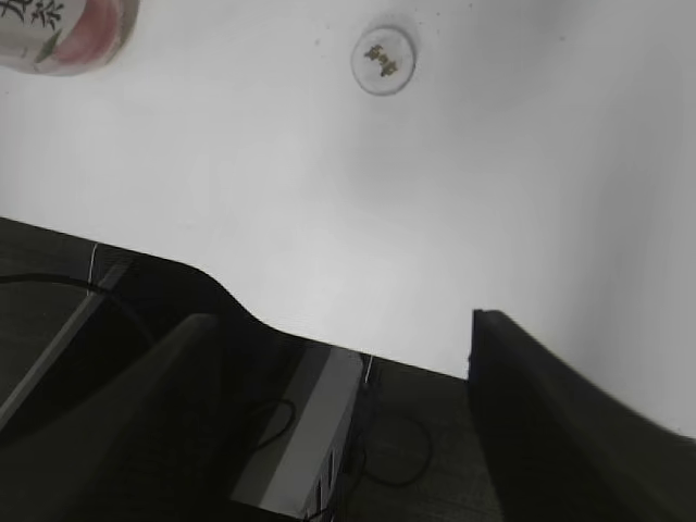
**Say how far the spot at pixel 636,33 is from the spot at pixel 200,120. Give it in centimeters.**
21

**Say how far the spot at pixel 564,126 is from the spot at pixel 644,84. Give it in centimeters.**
4

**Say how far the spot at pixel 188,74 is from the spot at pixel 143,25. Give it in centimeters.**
3

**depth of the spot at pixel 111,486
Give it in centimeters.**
7

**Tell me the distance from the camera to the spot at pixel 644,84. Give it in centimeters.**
24

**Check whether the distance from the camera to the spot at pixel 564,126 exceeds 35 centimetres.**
no

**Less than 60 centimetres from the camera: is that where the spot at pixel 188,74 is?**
yes

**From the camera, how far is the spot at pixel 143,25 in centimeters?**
27

